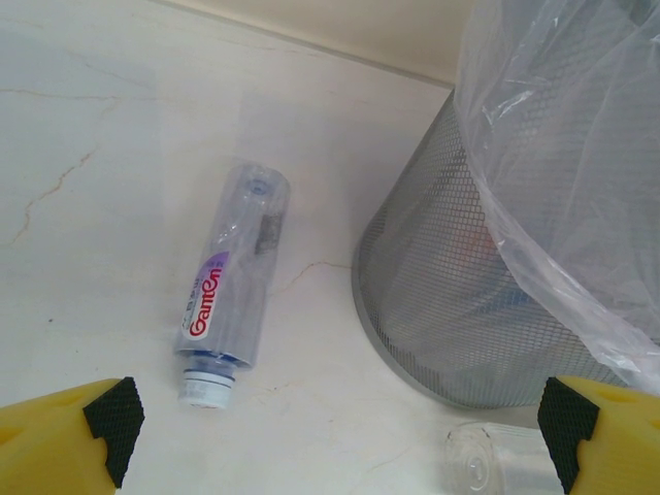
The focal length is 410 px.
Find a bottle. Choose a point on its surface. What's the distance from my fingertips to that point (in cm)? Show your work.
Where the fingertips would meet: at (337, 397), depth ≈ 9.4 cm
Bottle: at (221, 329), depth ≈ 25.7 cm
Ahead = object depth − fingertip depth = 25.7 − 9.4 = 16.3 cm
Right of the fingertips ≈ -7.1 cm
Down from the fingertips ≈ 1.8 cm
Straight-line distance = √(ahead² + right² + down²) = √(16.3² + (-7.1)² + 1.8²) = 17.9 cm
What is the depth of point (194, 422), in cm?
27.3
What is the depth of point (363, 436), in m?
0.304
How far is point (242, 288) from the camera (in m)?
0.281
